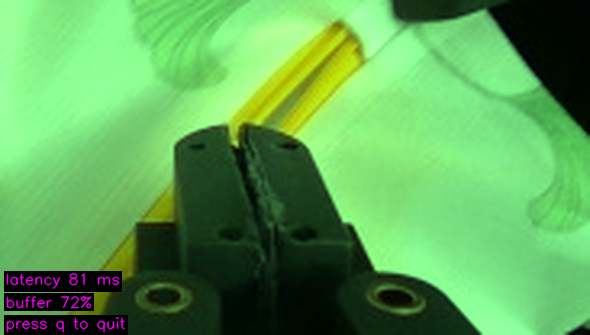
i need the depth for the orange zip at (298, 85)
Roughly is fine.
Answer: 149 mm.
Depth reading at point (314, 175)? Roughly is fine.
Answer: 94 mm.
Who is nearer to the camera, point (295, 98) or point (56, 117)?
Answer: Point (56, 117).
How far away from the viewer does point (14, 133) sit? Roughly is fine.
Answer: 118 mm.
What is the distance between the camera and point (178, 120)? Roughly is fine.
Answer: 134 mm.
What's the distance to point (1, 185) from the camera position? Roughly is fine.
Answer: 113 mm.
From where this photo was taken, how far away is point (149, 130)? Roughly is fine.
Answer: 130 mm.
